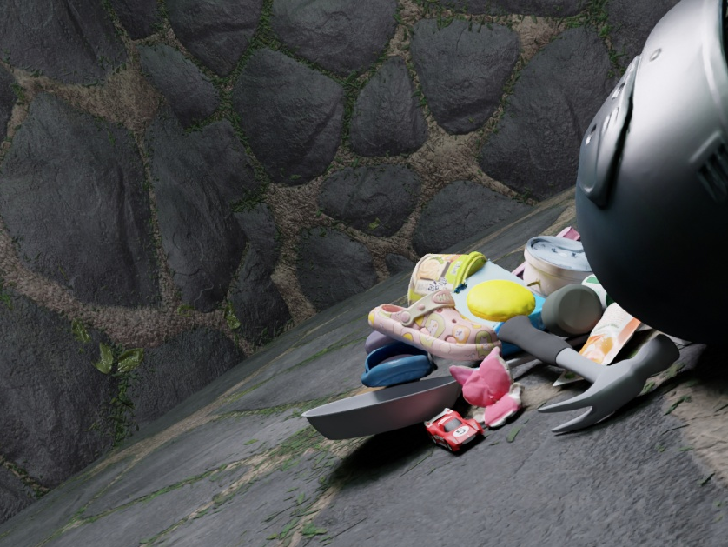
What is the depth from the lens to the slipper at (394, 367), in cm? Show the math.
Opposite edges: (360, 380), (436, 364)
Real size parallel to the image plane ≈ 10.5 cm
Size in pixels = √((436 - 360)² + (380 - 364)²) = 78 px
Focal length ≈ 800 px
Distance = focal length × real size / size in pixels = 800 × 10.5 / 78 = 107.7 cm
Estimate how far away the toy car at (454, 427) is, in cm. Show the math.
Opposite edges: (437, 444), (474, 419)
Real size parallel to the image plane ≈ 4.7 cm
Size in pixels = √((474 - 437)² + (444 - 419)²) = 45 px
Distance = focal length × real size / size in pixels = 800 × 4.7 / 45 = 83.6 cm
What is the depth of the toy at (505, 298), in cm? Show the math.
Opposite edges: (465, 301), (535, 301)
Real size parallel to the image plane ≈ 9.3 cm
Size in pixels = 535 - 465 = 70 px
Distance = focal length × real size / size in pixels = 800 × 9.3 / 70 = 106.3 cm
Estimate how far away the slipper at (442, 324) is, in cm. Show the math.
Opposite edges: (378, 306), (490, 352)
Real size parallel to the image plane ≈ 15.9 cm
Size in pixels = √((490 - 378)² + (352 - 306)²) = 121 px
Distance = focal length × real size / size in pixels = 800 × 15.9 / 121 = 105.1 cm
